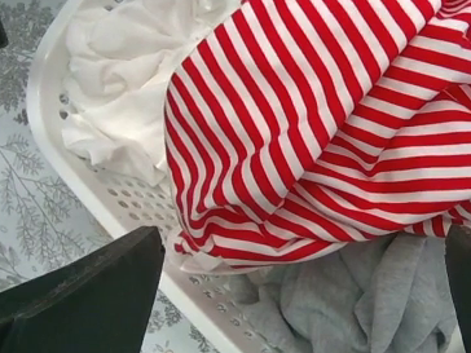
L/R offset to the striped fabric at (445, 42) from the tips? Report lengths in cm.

5.3 cm to the right.

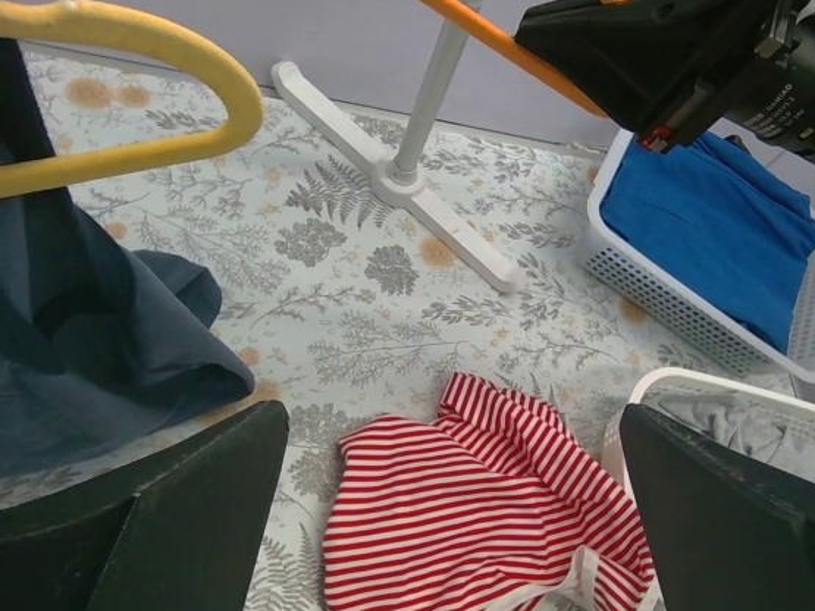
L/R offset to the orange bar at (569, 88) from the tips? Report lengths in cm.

6.1 cm to the right.

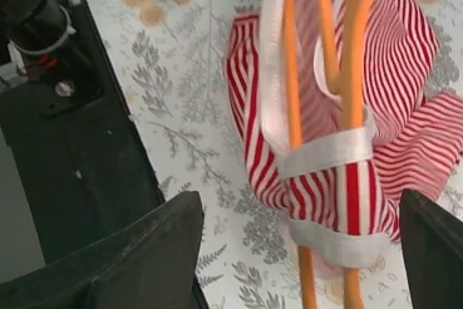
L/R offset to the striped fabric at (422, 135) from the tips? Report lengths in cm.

11.1 cm to the right.

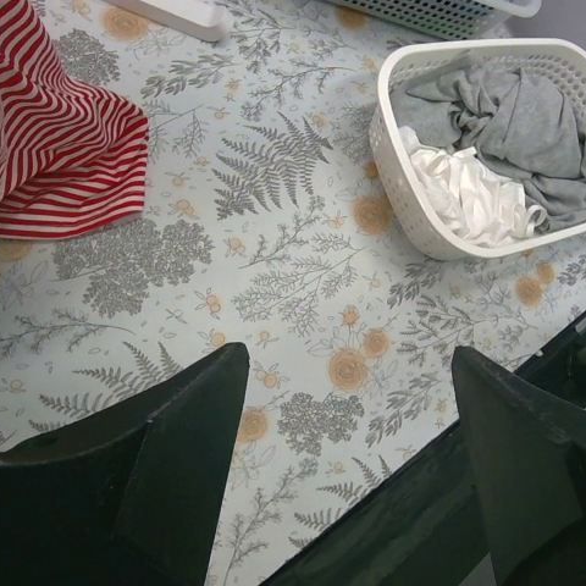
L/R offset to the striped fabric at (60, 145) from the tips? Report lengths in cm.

22.2 cm to the left.

